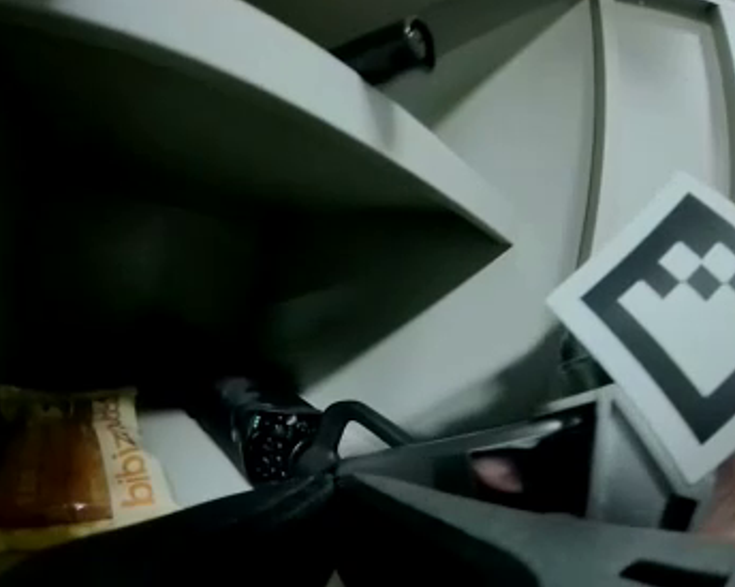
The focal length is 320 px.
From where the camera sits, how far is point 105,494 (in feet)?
0.361

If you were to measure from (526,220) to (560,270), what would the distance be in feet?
0.137

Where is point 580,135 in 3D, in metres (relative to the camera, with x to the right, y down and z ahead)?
(0.145, -0.107, 0.192)

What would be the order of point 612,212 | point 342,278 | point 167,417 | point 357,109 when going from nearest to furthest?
point 357,109 → point 612,212 → point 167,417 → point 342,278

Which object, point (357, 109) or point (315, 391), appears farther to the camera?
point (315, 391)

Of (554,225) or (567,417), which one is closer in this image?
(567,417)

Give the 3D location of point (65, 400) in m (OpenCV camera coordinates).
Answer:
(-0.213, 0.074, 0.163)

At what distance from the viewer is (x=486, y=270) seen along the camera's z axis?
23.2 cm

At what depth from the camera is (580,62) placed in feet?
0.625

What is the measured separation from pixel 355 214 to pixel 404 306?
4.43 inches

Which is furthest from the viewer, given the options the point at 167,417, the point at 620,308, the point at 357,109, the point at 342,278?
the point at 342,278

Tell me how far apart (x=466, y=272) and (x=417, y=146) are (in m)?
0.138

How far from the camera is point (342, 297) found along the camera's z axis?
329 millimetres

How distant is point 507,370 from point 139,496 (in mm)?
234

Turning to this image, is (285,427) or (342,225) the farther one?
(342,225)

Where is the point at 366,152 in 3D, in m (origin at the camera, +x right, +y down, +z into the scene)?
(0.000, -0.050, 0.110)

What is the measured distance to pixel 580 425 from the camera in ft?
0.260

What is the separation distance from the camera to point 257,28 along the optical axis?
0.219 ft

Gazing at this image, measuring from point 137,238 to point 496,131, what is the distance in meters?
0.386

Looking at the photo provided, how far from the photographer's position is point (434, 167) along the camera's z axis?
13.3 cm

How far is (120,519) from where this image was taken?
0.107 meters

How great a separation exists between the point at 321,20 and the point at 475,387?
0.440 metres

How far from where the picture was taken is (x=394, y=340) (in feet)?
0.921
